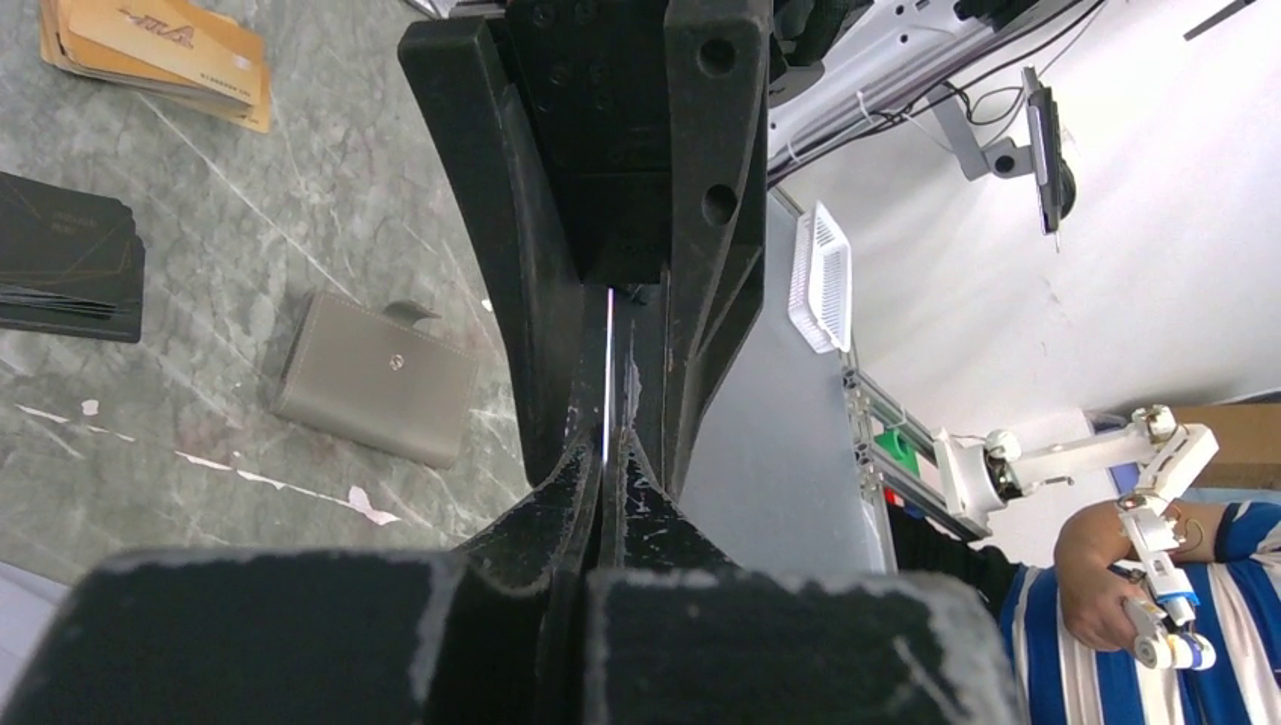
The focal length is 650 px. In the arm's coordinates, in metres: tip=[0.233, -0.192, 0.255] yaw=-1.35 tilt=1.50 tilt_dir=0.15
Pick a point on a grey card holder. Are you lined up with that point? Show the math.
Grey card holder: pixel (375, 384)
Where the gripper would land if lowered straight down: (241, 612)
Error right in the image: about 0.022 m
Error up in the image: about 0.123 m
Image right, in the arm's axes = (cos(yaw), sin(yaw)) = (cos(-1.35), sin(-1.35)) = (0.219, -0.976)
Image up, in the arm's axes = (-sin(yaw), cos(yaw)) = (0.976, 0.219)
Move = error right * image right + error up * image up = 0.022 * (0.219, -0.976) + 0.123 * (0.976, 0.219) = (0.125, 0.005) m
Goal = tip + move = (0.233, -0.192) + (0.125, 0.005) = (0.358, -0.187) m
Length of the move = sqrt(0.125^2 + 0.005^2) = 0.125 m
Lined up (within 0.02 m)? 0.125 >= 0.02, so no
